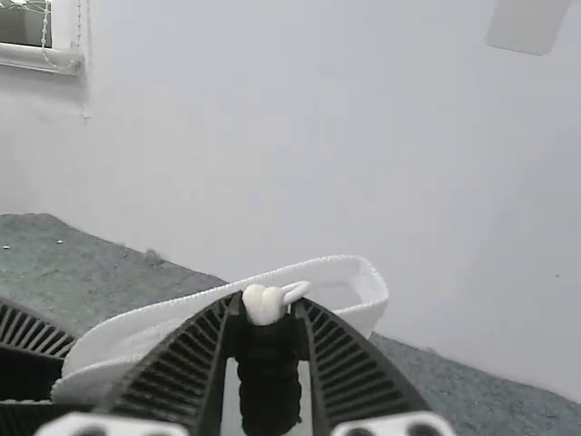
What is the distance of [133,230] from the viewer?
74.3 centimetres

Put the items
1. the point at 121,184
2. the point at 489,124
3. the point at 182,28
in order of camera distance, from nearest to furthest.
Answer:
the point at 489,124
the point at 182,28
the point at 121,184

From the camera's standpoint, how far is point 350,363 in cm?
9.4

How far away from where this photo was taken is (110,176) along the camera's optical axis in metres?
0.73

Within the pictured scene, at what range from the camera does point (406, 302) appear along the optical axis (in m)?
0.60

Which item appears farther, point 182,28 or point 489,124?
point 182,28

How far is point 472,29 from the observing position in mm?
484

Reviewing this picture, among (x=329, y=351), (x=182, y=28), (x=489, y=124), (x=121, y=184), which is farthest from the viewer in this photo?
(x=121, y=184)

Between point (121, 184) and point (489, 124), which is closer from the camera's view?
point (489, 124)

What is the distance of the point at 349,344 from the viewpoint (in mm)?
99

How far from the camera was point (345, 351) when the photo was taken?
9.7 centimetres

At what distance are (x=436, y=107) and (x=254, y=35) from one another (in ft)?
0.88

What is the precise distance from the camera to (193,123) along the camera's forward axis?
0.65 meters

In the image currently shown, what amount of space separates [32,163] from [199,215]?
14.36 inches

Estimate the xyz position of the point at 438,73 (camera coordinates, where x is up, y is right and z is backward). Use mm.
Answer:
(180, 172, -507)

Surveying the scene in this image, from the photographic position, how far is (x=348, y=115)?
56.0 cm

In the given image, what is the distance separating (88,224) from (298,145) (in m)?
0.45

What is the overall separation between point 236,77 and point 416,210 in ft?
1.05

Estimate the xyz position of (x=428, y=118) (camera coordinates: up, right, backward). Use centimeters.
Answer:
(12.8, 16.6, -52.6)

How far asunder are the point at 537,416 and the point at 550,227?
231mm

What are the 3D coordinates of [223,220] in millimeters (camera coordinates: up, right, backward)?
(-3, -126, -675)

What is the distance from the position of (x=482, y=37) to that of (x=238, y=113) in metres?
0.34
